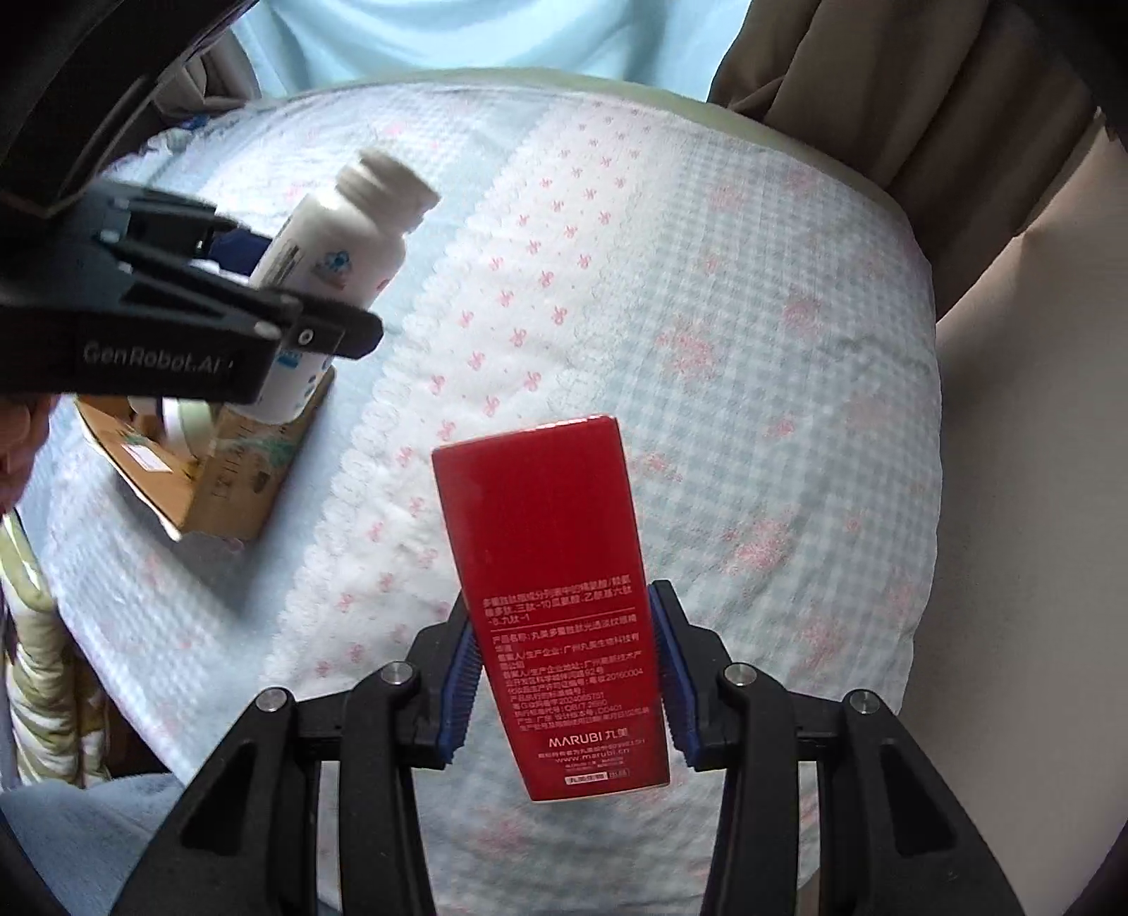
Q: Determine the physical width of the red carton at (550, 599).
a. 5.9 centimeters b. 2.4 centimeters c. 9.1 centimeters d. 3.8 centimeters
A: d
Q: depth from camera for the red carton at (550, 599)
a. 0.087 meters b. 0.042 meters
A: a
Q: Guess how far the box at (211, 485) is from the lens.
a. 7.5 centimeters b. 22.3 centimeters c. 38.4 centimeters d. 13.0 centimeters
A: b
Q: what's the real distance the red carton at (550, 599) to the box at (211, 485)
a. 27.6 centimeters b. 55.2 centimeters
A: a
